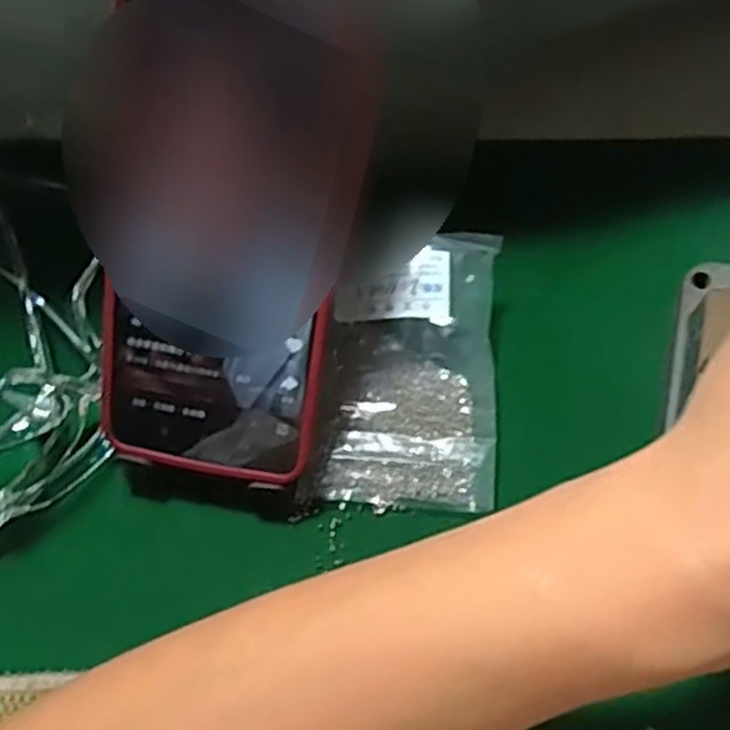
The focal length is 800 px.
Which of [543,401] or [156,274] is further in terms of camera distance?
[543,401]

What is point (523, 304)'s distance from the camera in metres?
0.358

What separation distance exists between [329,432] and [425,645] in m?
0.150

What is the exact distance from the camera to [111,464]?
12.93 inches

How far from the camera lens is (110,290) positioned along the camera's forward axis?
30.1 centimetres

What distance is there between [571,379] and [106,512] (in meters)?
0.201

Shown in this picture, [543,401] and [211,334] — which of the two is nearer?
[211,334]

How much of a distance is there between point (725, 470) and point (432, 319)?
0.165 meters

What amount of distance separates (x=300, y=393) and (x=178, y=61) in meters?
0.118

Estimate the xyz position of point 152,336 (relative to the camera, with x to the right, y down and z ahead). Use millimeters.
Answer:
(-77, -10, 302)

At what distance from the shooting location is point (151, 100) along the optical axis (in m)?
0.283

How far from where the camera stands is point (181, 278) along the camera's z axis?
11.58 inches

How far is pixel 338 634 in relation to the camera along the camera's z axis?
189 mm

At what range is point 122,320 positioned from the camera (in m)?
0.301

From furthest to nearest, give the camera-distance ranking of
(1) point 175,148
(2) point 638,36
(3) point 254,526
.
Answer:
(2) point 638,36
(3) point 254,526
(1) point 175,148

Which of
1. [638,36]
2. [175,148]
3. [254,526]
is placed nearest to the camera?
[175,148]

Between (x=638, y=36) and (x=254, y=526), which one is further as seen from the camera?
(x=638, y=36)

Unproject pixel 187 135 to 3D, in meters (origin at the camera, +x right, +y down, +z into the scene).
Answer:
(-0.060, -0.078, 0.287)

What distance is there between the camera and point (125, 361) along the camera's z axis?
303 millimetres

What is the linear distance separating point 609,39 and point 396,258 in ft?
0.491

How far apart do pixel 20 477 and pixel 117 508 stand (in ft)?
0.123

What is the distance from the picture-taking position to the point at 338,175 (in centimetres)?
29.8

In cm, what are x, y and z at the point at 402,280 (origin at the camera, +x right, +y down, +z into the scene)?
(1.6, -3.3, 32.4)
